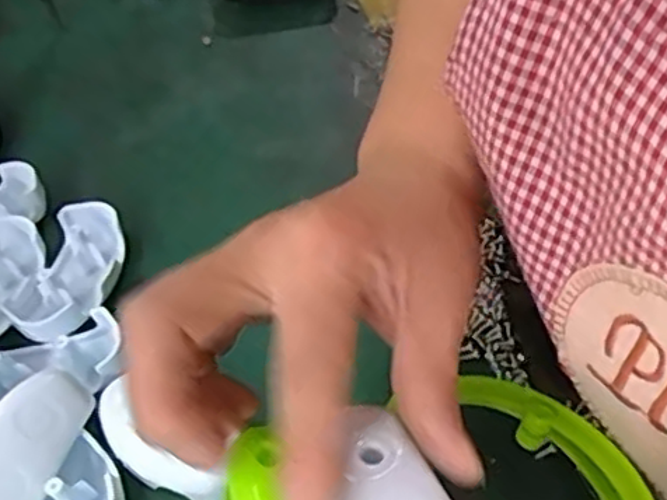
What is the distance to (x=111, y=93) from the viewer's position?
46.1 cm

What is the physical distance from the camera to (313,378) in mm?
206

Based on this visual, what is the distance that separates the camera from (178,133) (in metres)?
0.45

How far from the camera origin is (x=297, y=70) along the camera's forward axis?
469mm

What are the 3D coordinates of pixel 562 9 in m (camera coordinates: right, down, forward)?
(0.064, -0.068, 0.211)

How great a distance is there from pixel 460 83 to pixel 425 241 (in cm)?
5.4

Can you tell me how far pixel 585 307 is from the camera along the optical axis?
237 mm

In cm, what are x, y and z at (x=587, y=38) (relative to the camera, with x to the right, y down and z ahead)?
(6.9, -5.7, 20.3)

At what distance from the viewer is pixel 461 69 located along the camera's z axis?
24.6cm

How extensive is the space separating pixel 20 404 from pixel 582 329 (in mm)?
207

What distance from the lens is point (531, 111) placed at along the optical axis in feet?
0.75

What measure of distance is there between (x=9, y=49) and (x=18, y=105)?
53mm

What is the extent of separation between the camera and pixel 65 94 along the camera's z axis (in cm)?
46.5

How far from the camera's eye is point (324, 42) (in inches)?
19.08

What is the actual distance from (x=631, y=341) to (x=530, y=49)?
0.09m

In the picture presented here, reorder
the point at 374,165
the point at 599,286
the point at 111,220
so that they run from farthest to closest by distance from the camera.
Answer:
the point at 111,220 > the point at 374,165 > the point at 599,286

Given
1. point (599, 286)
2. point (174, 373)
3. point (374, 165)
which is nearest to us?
point (174, 373)

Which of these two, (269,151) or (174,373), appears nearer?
(174,373)

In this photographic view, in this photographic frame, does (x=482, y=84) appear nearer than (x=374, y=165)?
Yes

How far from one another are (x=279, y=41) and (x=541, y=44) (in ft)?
0.95

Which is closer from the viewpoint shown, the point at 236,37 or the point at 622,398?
the point at 622,398

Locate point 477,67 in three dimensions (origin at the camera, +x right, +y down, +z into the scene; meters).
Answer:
(0.044, -0.057, 0.237)
